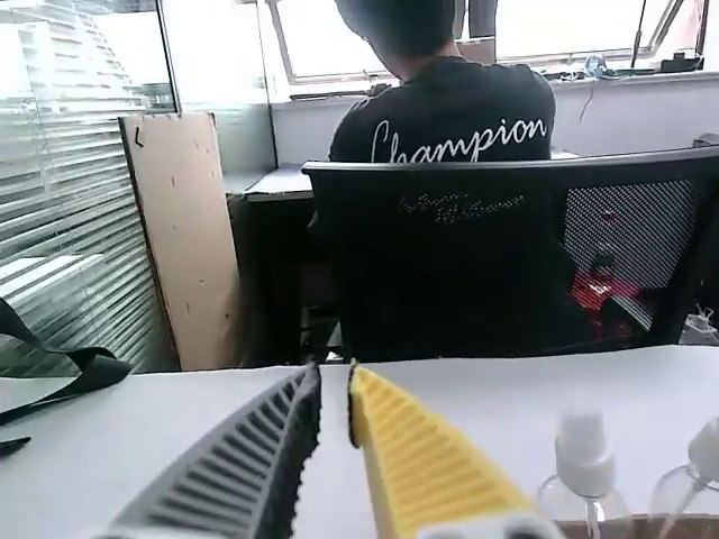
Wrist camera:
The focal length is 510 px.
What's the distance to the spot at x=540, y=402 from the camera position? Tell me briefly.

From the lens, the spot at x=540, y=402 is about 36.7 cm away.

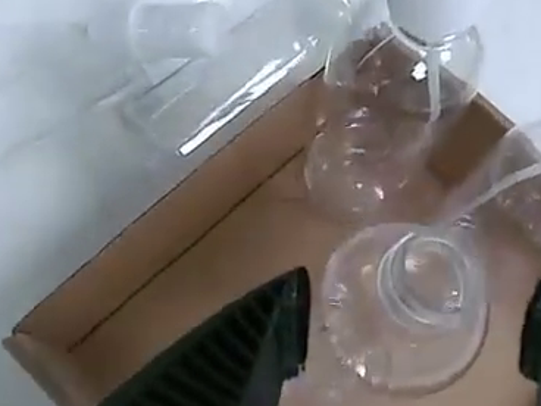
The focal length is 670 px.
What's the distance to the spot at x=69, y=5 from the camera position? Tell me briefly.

From the lens, the spot at x=69, y=5 is about 29.0 cm away.

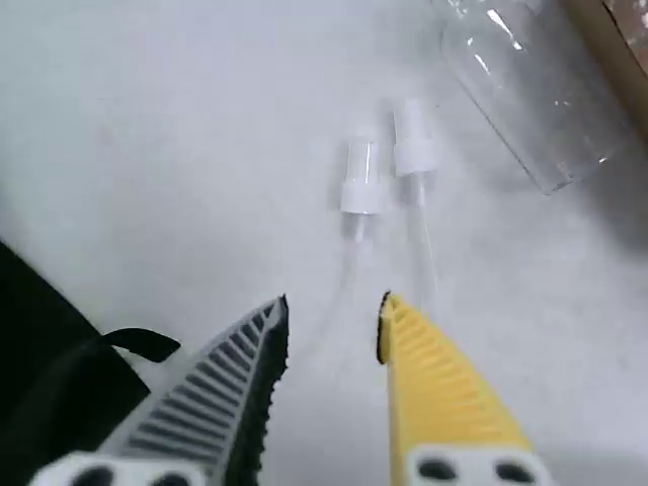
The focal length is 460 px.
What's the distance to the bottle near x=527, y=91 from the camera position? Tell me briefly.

From the lens, the bottle near x=527, y=91 is about 21.6 cm away.

